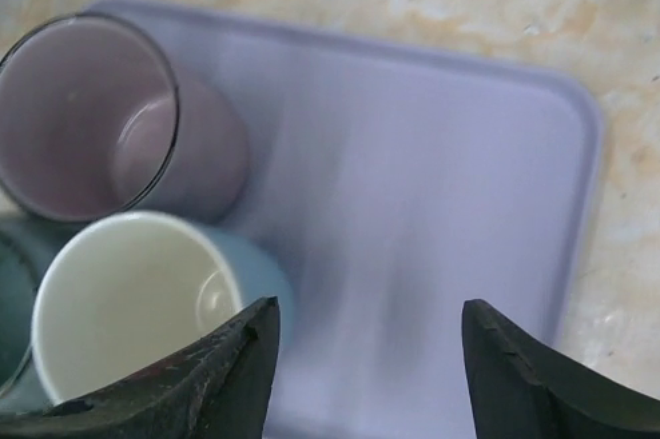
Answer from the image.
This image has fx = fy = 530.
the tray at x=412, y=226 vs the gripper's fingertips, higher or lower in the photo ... higher
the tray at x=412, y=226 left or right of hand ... right
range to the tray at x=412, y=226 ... 0.278 m
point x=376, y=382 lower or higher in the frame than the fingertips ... lower
